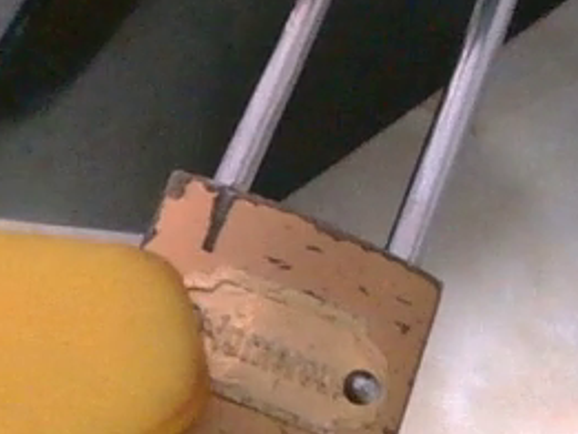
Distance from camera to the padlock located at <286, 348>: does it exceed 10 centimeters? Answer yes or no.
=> No.
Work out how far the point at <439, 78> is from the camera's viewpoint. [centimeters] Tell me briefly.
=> The point at <439, 78> sits 17.2 centimeters from the camera.
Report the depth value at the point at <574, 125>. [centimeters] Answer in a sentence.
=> As far as I can tell, the point at <574, 125> is 15.3 centimeters from the camera.
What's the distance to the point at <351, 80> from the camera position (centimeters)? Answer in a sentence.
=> Measured from the camera, the point at <351, 80> is 16.5 centimeters away.
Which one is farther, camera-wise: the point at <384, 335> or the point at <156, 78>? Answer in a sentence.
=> Of the point at <384, 335> and the point at <156, 78>, the one farther from the camera is the point at <156, 78>.
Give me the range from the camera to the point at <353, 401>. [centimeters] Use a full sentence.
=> The camera's distance to the point at <353, 401> comes out to 8.4 centimeters.
